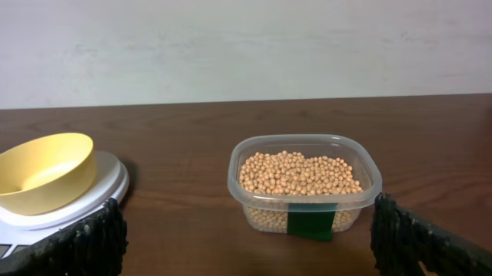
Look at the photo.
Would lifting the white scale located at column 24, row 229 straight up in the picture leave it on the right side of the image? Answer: no
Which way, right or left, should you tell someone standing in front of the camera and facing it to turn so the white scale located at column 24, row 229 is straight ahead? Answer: right
